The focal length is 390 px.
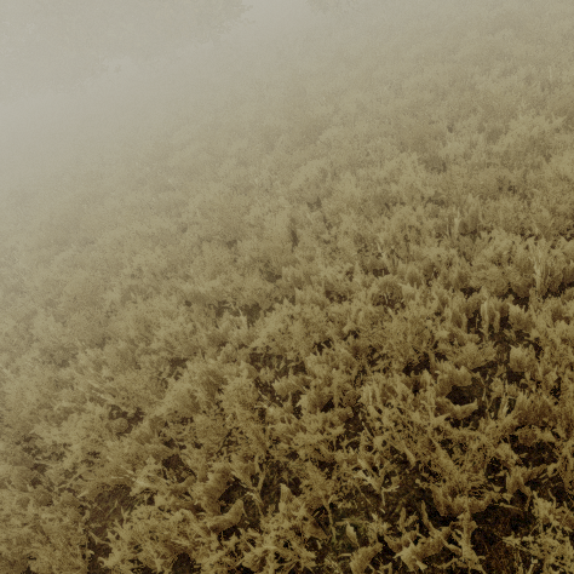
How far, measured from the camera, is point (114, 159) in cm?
1248

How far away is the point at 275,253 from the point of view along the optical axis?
17.7 ft

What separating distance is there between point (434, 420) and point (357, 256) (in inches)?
99.8

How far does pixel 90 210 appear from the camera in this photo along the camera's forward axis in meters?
9.76

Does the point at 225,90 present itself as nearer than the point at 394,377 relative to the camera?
No

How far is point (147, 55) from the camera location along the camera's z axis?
2133cm

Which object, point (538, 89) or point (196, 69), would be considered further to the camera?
point (196, 69)

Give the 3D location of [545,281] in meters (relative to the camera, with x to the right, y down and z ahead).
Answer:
(2.64, -0.06, 3.70)

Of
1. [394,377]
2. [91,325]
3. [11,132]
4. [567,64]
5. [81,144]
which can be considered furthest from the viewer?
[11,132]

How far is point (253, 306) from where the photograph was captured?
17.3 feet

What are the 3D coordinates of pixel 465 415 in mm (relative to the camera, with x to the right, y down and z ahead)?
(1499, 1076, 3091)

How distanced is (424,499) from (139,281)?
16.4 feet

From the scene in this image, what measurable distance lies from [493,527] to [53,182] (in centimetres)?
1398

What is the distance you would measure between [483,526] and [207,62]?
75.1 feet

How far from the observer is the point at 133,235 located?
23.9 ft

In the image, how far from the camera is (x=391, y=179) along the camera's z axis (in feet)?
19.0

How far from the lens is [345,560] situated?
2724mm

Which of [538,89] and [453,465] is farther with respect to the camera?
[538,89]

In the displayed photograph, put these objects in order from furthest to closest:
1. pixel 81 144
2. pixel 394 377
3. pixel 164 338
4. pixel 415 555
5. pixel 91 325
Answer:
pixel 81 144 → pixel 91 325 → pixel 164 338 → pixel 394 377 → pixel 415 555

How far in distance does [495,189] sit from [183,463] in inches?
189

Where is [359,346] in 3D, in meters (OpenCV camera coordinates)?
(0.74, 0.61, 3.87)

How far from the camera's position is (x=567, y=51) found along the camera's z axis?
22.7 ft

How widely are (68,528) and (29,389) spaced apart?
1719mm
